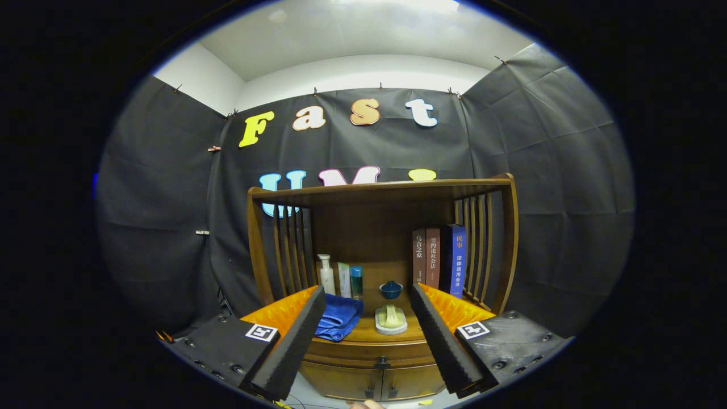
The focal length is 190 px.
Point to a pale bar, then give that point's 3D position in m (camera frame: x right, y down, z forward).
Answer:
(391, 320), at (0.053, 0.277, 0.349)

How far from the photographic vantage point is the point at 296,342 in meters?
0.066

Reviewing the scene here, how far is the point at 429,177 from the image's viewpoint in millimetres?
1063

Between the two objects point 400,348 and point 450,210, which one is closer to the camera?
point 400,348

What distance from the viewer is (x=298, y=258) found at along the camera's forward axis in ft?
1.711

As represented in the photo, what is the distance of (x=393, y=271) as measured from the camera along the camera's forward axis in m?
0.640

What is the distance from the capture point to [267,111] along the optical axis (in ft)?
3.604

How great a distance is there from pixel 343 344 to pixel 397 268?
1.272ft

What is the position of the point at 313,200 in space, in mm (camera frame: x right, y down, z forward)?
(-133, -33, 449)

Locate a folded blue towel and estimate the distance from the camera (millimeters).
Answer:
(339, 318), 345 millimeters

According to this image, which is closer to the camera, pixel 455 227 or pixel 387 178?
pixel 455 227

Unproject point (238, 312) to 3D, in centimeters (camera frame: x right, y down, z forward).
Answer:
(-96.9, 86.2, 93.7)

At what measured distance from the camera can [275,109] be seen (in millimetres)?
1106

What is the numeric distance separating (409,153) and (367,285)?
89.0cm

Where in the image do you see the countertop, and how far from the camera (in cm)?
(364,335), 34.0 cm

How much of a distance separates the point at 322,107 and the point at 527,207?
1.472 meters

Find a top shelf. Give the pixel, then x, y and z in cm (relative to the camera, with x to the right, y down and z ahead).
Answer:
[380,187], at (2.3, -5.0, 32.7)

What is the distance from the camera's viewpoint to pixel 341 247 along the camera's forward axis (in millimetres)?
666

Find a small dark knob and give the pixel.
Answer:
[381,362]

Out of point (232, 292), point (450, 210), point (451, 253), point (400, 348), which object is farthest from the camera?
point (232, 292)

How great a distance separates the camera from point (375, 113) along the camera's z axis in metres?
1.123

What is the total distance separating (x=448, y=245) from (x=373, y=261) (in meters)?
0.282

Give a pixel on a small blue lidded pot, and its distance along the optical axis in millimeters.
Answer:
(391, 289), 528 millimeters
